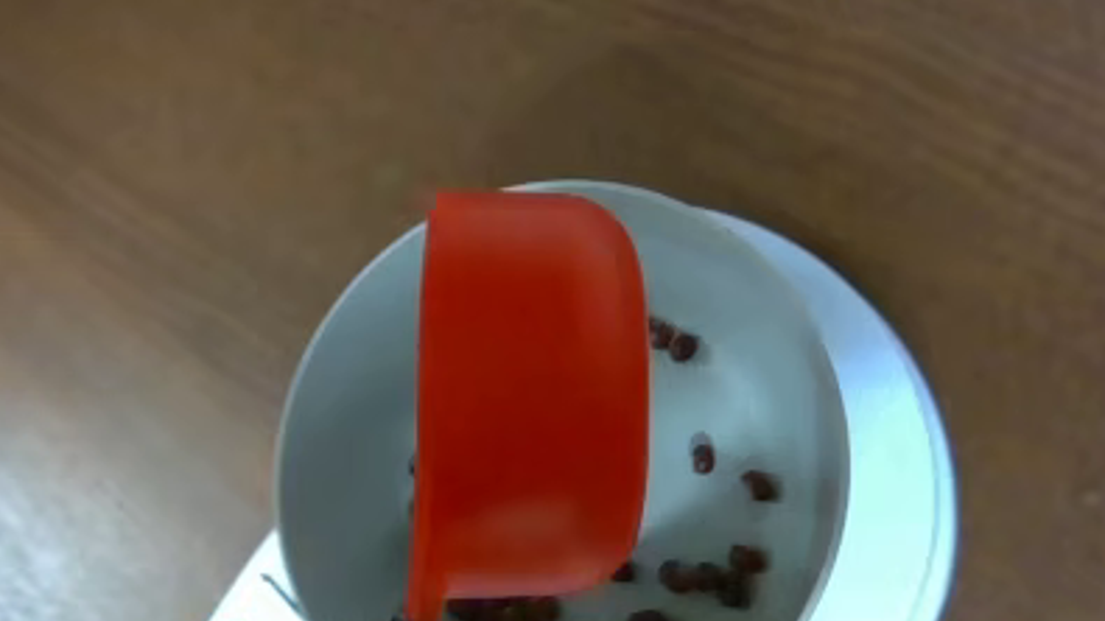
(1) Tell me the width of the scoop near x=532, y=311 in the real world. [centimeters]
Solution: approx. 2.5 centimeters
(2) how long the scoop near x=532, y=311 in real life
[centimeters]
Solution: approx. 4.8 centimeters
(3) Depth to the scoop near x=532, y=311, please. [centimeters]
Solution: approx. 10.2 centimeters
